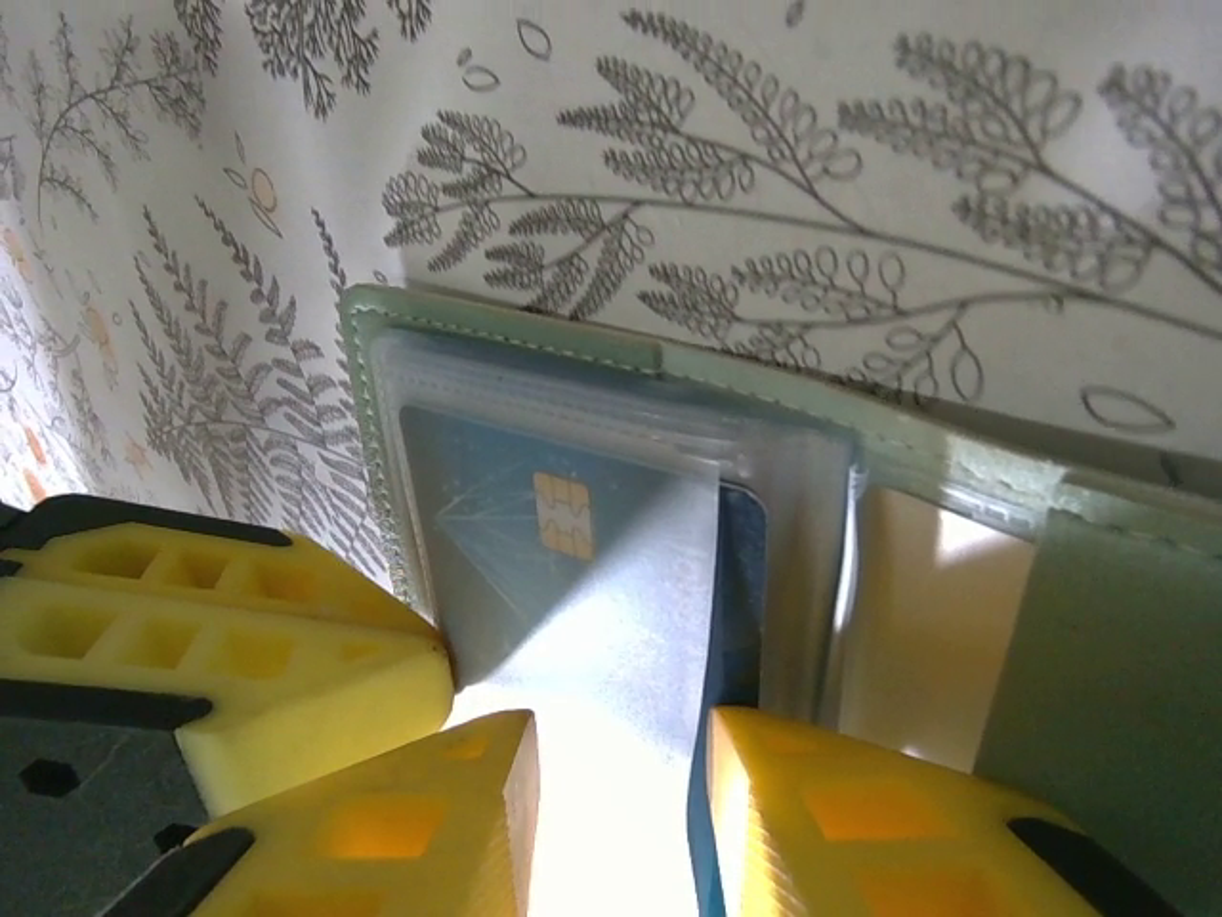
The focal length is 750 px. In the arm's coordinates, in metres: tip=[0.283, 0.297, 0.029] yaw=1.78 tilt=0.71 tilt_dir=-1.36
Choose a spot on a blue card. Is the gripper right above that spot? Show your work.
Blue card: pixel (487, 526)
Where the gripper would land: (673, 698)
Gap right in the picture ≈ -0.032 m
Gap up in the picture ≈ 0.016 m
Picture right, in the arm's axes = (cos(yaw), sin(yaw)) = (cos(1.78), sin(1.78)) = (-0.208, 0.978)
Picture up, in the arm's axes = (-sin(yaw), cos(yaw)) = (-0.978, -0.208)
Move = gap right * picture right + gap up * picture up = -0.032 * (-0.208, 0.978) + 0.016 * (-0.978, -0.208) = (-0.009, -0.035) m
Target = tip + move = (0.283, 0.297) + (-0.009, -0.035) = (0.274, 0.262) m
Distance to move = sqrt((-0.009)^2 + (-0.035)^2) = 0.036 m
Lined up (within 0.02 m)? 0.036 >= 0.02, so no
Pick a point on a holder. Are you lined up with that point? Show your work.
Holder: pixel (1070, 707)
Where the gripper would land: (673, 698)
Gap right in the picture ≈ 0.042 m
Gap up in the picture ≈ 0.021 m
Picture right, in the arm's axes = (cos(yaw), sin(yaw)) = (cos(1.78), sin(1.78)) = (-0.208, 0.978)
Picture up, in the arm's axes = (-sin(yaw), cos(yaw)) = (-0.978, -0.208)
Move = gap right * picture right + gap up * picture up = 0.042 * (-0.208, 0.978) + 0.021 * (-0.978, -0.208) = (-0.029, 0.037) m
Target = tip + move = (0.283, 0.297) + (-0.029, 0.037) = (0.254, 0.334) m
Distance to move = sqrt((-0.029)^2 + 0.037^2) = 0.047 m
Lined up (within 0.02 m)? 0.047 >= 0.02, so no
